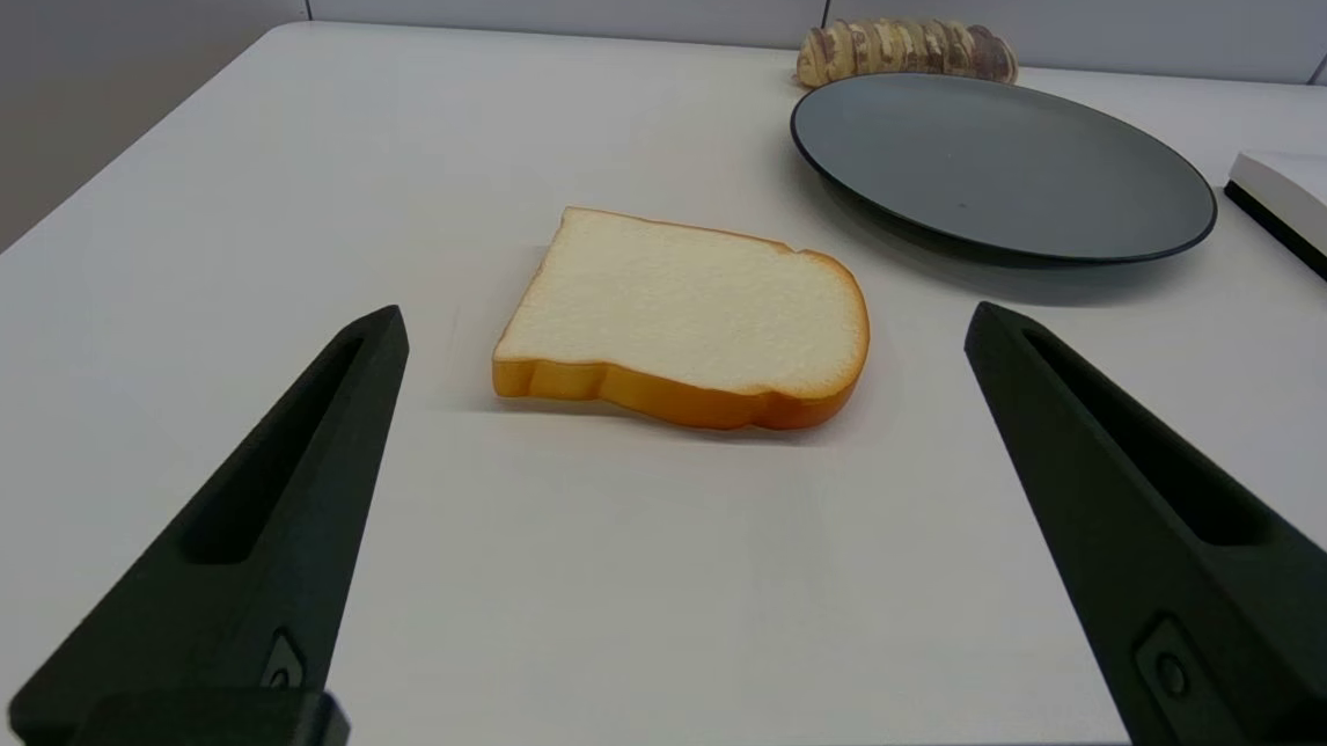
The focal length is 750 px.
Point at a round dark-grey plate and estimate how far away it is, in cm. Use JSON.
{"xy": [992, 161], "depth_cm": 44.0}
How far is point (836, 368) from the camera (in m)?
0.275
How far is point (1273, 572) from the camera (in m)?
0.071
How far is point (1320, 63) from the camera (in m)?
0.595
